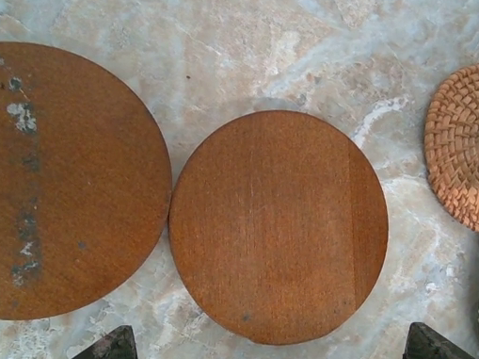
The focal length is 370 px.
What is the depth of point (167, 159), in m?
0.16
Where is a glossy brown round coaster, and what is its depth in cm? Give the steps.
Location: (69, 178)
Edges: (68, 53), (68, 311)
Apparent size = 311 - 53 = 258 px
Real size: about 10.5 cm
Depth = focal length * real size / apparent size = 370 * 10.5 / 258 = 15.1 cm
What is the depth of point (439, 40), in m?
0.22
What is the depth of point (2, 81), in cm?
14.2
